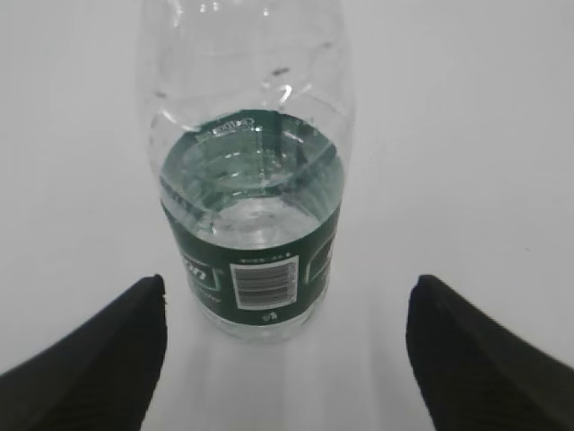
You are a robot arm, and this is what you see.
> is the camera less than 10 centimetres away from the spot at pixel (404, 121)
no
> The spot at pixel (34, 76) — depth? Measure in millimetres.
307
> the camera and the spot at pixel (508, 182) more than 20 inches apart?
no
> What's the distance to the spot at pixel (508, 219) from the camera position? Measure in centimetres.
22.9
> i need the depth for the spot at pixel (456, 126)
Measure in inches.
10.9
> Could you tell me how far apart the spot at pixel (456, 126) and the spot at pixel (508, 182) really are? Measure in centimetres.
5.0
